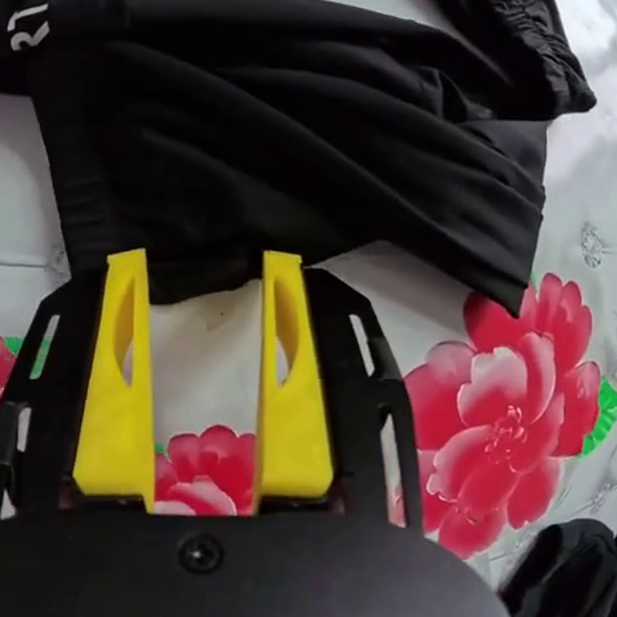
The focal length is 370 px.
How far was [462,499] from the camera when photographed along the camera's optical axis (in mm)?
233

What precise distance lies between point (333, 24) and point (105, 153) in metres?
0.133

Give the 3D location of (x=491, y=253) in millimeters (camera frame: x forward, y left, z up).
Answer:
(189, -97, 26)

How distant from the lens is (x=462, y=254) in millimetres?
185

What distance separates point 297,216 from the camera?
0.559 feet

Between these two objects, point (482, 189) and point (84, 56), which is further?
point (482, 189)

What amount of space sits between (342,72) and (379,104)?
26mm

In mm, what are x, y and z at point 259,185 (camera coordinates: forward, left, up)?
(162, 20, 55)

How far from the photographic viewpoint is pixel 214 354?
18.0cm

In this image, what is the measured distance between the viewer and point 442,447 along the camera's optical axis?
0.729 feet

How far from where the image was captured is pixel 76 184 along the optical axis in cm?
14.2

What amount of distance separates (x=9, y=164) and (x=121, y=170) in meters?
0.072

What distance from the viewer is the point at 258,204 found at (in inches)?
6.37

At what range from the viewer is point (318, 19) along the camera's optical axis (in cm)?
15.6

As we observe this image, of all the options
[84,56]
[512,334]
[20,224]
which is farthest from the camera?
[512,334]

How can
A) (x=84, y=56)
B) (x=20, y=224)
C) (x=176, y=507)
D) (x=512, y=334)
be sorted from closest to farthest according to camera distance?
(x=84, y=56) → (x=20, y=224) → (x=176, y=507) → (x=512, y=334)

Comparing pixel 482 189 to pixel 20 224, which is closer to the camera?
pixel 20 224

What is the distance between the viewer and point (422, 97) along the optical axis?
17.5 centimetres

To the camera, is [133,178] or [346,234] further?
[346,234]

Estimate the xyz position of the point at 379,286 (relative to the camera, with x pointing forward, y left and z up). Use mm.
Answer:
(202, -38, 11)

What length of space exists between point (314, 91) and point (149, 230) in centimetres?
10.1

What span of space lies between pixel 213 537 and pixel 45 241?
6.70 inches

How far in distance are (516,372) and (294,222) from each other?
180 mm
